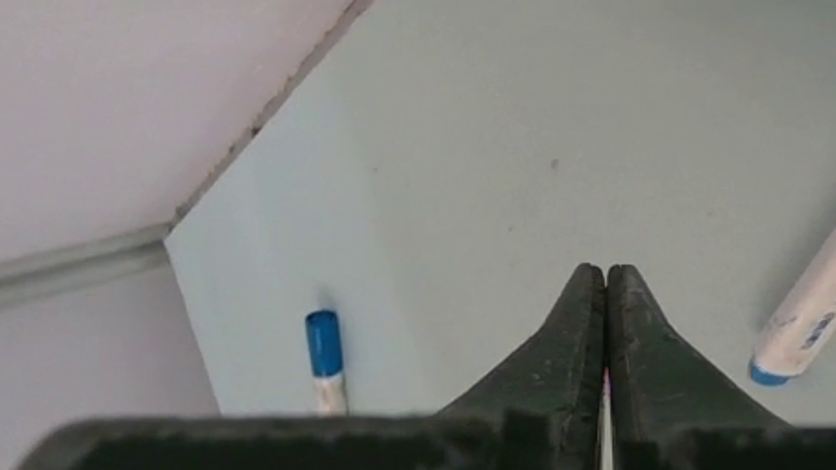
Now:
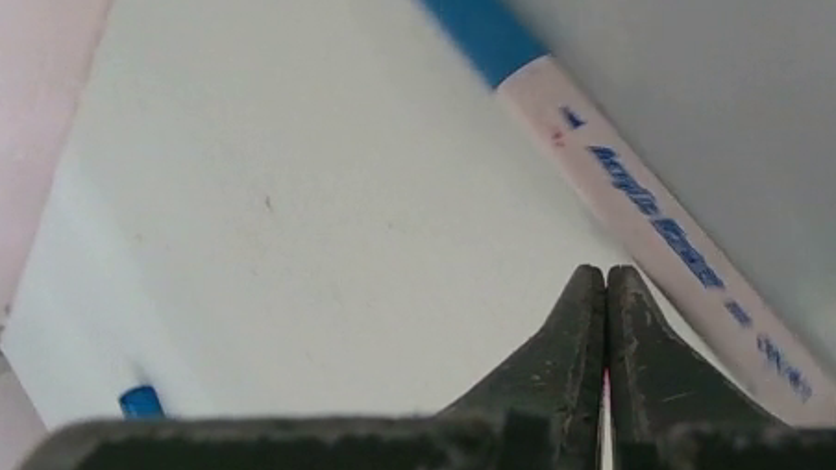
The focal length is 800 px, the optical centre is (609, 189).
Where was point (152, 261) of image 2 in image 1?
[381, 196]
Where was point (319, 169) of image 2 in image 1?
[634, 142]
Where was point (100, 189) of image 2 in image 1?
[341, 116]
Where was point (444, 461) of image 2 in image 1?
on the gripper
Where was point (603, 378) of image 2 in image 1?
on the gripper
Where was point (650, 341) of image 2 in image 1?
on the gripper
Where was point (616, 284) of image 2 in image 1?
on the gripper
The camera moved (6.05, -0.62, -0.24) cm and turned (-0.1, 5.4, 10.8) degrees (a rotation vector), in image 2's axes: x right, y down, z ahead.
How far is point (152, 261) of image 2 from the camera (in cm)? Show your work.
Match in image 1: (381, 196)
Lens distortion: small
Without the rotation = (381, 196) rotated by (0.1, -5.4, -10.8) degrees = (303, 246)
Parallax in x = 303 - 152 = 151 px
Pixels from centre = 303 - 609 = -306 px
Depth = (focal length · move right - pixels from centre · move ahead) / parallax = (800 · 6.05 - (-306) · (-0.24)) / 151 = (4840 - 73.44) / 151 = 4766.56 / 151 = 31.6 cm
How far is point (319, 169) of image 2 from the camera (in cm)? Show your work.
Match in image 1: (634, 142)
Lens distortion: small
Without the rotation = (634, 142) rotated by (0.1, -5.4, -10.8) degrees = (550, 144)
Parallax in x = 550 - 319 = 231 px
Pixels from centre = 550 - 609 = -59 px
Depth = (focal length · move right - pixels from centre · move ahead) / parallax = (800 · 6.05 - (-59) · (-0.24)) / 231 = (4840 - 14.16) / 231 = 4825.84 / 231 = 20.9 cm
